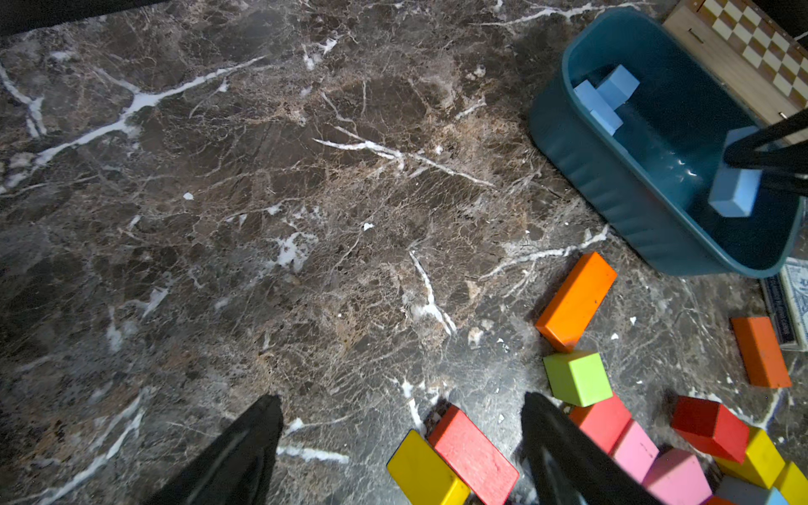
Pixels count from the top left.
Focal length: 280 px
Question: What side-to-side motion aligns the claw with the low blue block near (618,86) (cm)?
Answer: right by 23.4 centimeters

Question: What side-to-side motion aligns the claw with the yellow block near (430,485) (cm)?
Answer: right by 2.1 centimeters

Question: What side-to-side motion aligns the claw with the red block near (705,423) (cm)?
Answer: right by 24.7 centimeters

Question: Tell me how much farther the gripper must advance to line up with the low blue block near (618,86). (Unit: cm)
Answer: 27.3 centimeters

Question: Tell me the along-axis distance from the gripper's tips to the yellow block near (430,485). (Unit: cm)
Answer: 3.3 centimeters

